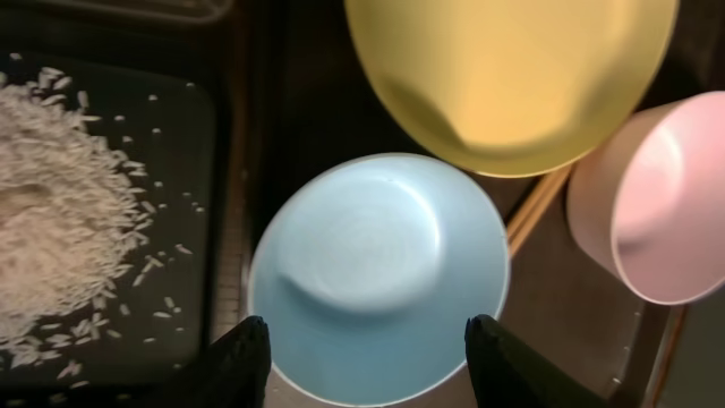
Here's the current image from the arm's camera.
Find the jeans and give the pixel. I don't see the jeans anywhere in the frame.
